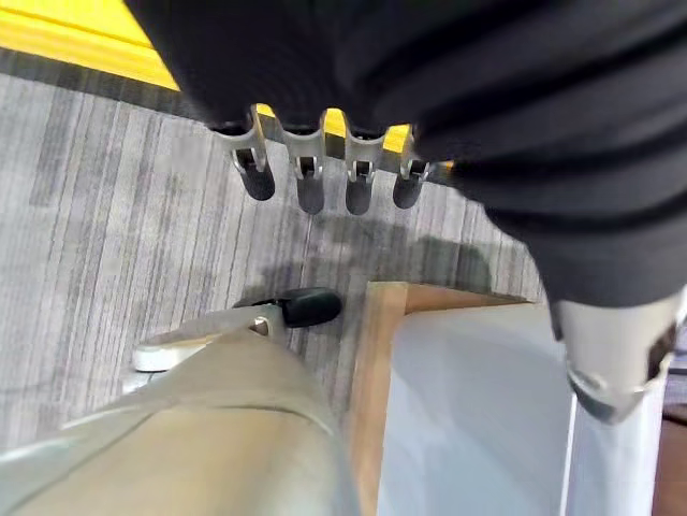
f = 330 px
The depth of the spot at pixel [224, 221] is 23.3 inches.
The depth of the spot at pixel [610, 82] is 1.8 inches.
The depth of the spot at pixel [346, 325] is 24.5 inches.
